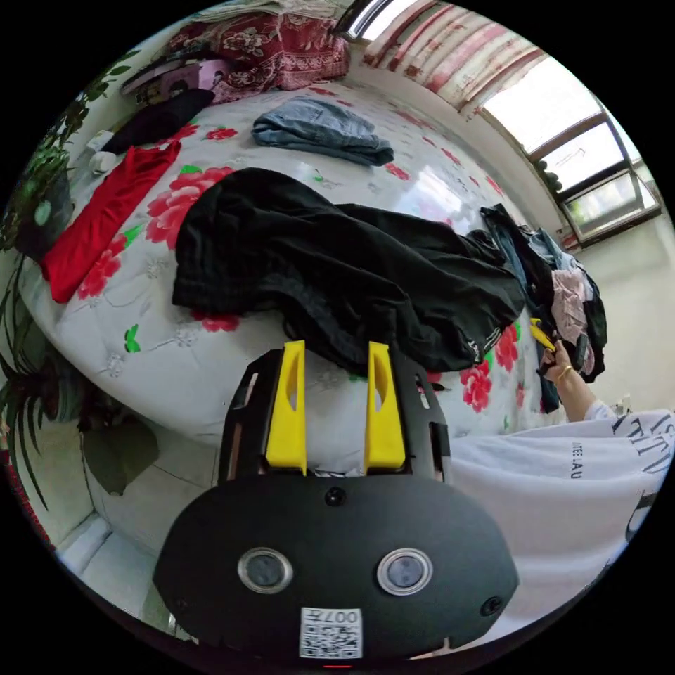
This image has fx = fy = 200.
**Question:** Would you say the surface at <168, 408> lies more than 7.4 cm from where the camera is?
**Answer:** yes

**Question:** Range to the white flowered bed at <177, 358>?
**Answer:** Somewhere near 17.1 cm.

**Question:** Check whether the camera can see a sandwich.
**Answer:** no

